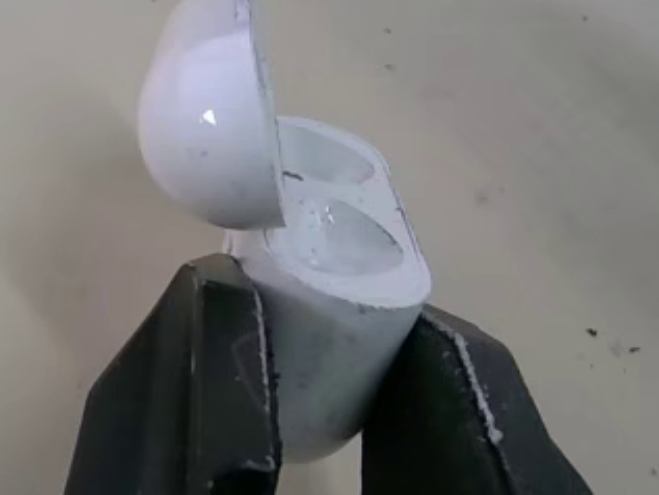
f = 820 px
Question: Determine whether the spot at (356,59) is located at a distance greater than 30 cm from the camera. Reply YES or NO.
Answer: NO

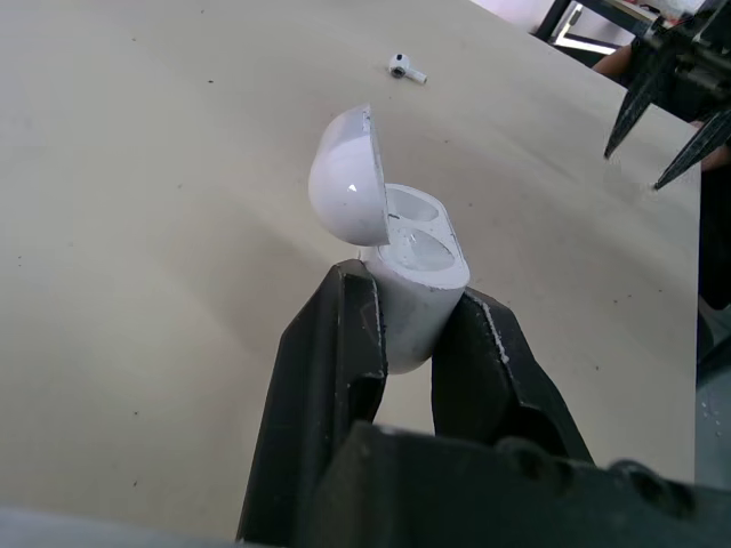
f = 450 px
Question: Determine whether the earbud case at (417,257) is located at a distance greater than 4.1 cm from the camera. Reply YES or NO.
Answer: YES

